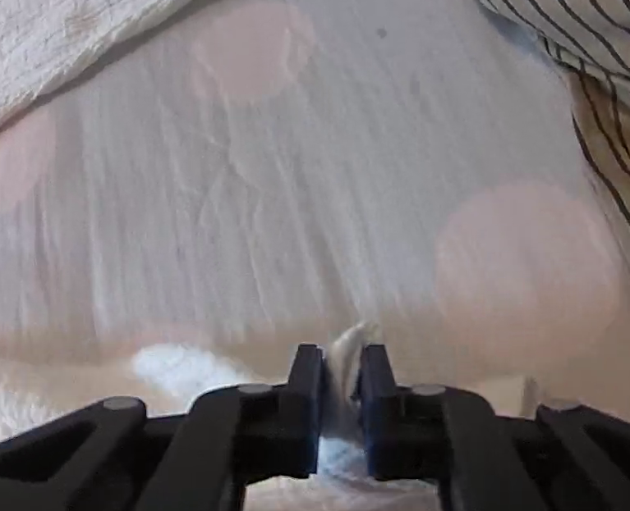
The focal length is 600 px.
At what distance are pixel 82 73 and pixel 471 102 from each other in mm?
229

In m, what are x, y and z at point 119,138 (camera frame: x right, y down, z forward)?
(-0.103, -0.061, 0.309)

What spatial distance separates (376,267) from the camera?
0.788 ft

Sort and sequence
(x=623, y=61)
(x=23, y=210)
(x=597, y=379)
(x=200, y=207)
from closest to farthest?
(x=597, y=379), (x=623, y=61), (x=200, y=207), (x=23, y=210)

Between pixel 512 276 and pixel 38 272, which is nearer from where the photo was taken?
pixel 512 276

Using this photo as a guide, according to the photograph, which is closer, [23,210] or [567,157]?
[567,157]

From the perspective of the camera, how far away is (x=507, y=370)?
21.0 centimetres

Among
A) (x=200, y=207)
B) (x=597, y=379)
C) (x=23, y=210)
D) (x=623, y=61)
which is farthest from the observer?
(x=23, y=210)

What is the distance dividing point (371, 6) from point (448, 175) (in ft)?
0.377

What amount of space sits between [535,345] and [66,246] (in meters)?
0.219

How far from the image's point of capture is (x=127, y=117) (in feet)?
1.032

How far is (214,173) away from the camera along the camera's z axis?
11.10 inches

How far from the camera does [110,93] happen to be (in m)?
0.327

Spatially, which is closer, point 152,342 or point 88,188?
point 152,342

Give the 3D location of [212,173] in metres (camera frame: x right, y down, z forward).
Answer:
(-0.048, -0.038, 0.282)

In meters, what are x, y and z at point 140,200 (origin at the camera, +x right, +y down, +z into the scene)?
(-0.084, -0.026, 0.287)

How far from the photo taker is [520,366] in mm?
209

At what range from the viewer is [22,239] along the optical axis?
0.978ft

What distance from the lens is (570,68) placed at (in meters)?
0.252

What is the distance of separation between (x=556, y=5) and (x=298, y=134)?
12.9 centimetres

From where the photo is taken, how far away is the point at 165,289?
0.858ft

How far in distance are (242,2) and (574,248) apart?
229 mm
